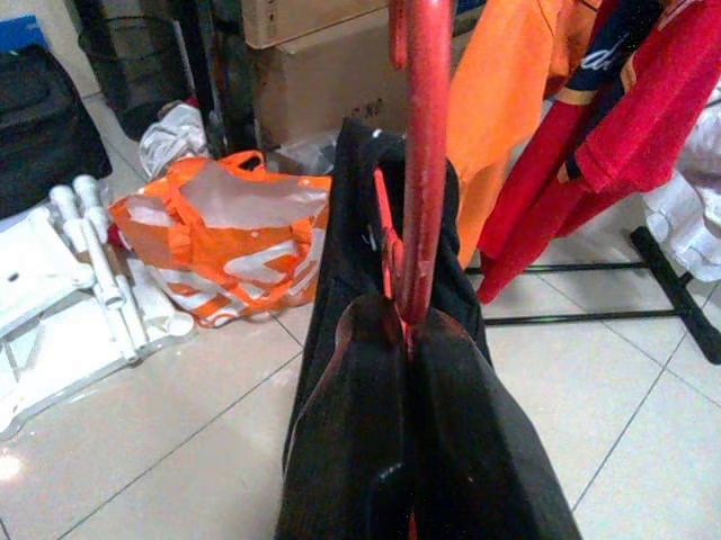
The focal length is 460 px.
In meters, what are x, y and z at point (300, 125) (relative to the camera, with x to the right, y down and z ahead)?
(-0.140, -0.310, 0.975)

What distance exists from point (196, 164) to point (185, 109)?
305 millimetres

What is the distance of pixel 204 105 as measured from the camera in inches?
34.13

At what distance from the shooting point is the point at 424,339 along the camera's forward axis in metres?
0.07

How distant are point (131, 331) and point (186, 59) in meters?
0.53

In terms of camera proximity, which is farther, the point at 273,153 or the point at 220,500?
the point at 273,153

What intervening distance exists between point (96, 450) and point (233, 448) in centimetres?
22.7

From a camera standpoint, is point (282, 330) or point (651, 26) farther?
point (282, 330)

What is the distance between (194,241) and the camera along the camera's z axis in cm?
72.0

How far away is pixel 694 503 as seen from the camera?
2.636ft

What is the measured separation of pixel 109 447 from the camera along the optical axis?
2.522ft

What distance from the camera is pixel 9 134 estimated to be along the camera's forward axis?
2.989ft

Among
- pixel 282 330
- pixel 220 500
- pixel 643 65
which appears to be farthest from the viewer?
pixel 282 330

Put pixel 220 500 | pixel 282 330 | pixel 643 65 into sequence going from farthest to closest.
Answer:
pixel 282 330, pixel 220 500, pixel 643 65

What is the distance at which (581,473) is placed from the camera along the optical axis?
2.674 ft

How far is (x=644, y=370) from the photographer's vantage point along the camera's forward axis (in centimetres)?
94.1

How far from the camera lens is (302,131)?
0.99m

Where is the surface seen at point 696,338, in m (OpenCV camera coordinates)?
(0.726, 0.150, 0.987)

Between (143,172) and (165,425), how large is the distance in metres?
0.64

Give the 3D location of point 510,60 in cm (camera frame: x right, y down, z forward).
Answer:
(13.5, -19.5, 42.0)

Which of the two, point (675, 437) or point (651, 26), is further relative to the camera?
point (675, 437)

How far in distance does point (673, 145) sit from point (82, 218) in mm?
1032

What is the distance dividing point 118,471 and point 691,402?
1.08 meters
